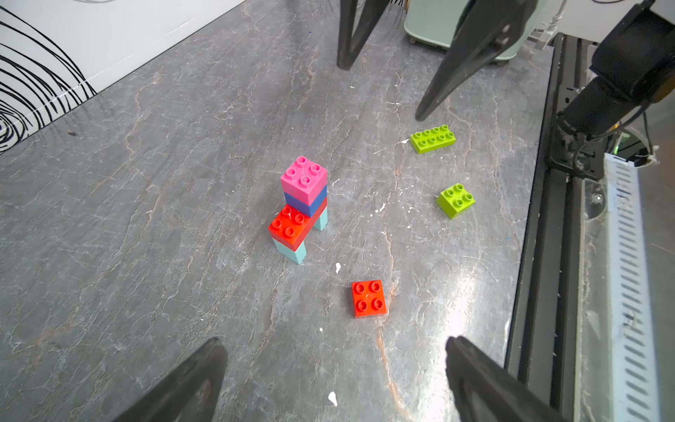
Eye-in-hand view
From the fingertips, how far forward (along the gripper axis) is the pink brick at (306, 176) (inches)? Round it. 6
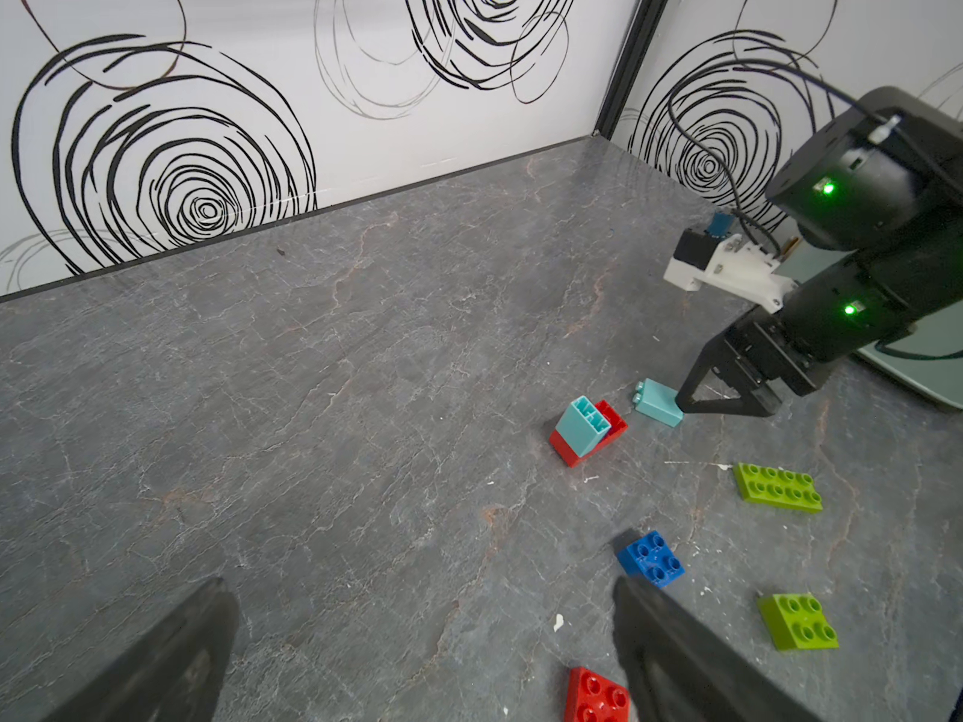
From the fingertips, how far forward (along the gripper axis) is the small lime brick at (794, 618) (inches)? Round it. 5
